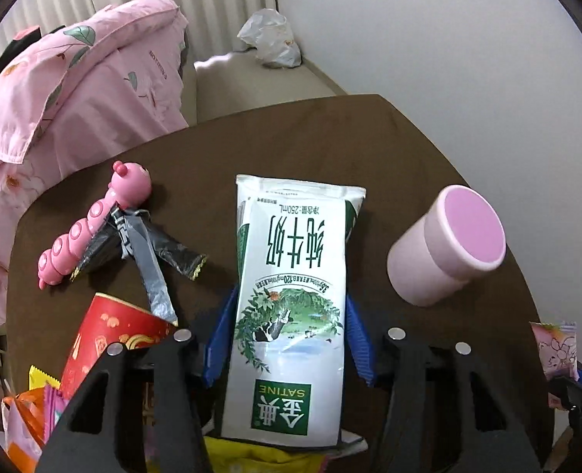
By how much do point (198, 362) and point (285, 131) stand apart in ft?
0.669

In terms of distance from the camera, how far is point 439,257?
98 mm

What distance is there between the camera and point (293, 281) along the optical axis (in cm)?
11.2

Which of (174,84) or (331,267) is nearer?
(331,267)

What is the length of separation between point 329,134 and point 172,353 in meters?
0.216

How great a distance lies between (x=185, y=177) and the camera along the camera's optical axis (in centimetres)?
18.1

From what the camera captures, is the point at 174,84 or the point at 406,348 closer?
the point at 406,348

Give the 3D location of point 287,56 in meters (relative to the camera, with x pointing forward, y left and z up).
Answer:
(1.175, 0.019, 1.126)

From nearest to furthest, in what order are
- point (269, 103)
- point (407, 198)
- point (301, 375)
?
1. point (301, 375)
2. point (407, 198)
3. point (269, 103)

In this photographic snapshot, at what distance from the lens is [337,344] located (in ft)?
0.320

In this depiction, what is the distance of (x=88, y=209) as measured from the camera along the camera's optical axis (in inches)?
6.35

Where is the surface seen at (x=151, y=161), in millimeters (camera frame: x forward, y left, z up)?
(189, 131, 70)

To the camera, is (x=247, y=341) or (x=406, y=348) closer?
(x=406, y=348)

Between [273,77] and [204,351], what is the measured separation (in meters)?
1.500

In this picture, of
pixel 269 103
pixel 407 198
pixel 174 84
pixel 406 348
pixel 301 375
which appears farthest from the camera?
pixel 269 103

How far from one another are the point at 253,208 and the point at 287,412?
106mm

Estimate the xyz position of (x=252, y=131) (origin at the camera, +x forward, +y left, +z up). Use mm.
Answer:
(210, 37, 101)

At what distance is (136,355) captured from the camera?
0.215ft

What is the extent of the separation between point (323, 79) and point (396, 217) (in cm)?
129.4

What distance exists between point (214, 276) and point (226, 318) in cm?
5.5

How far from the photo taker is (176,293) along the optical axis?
0.136 m

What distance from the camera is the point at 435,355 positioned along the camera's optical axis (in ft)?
0.214

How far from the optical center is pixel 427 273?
0.110 meters
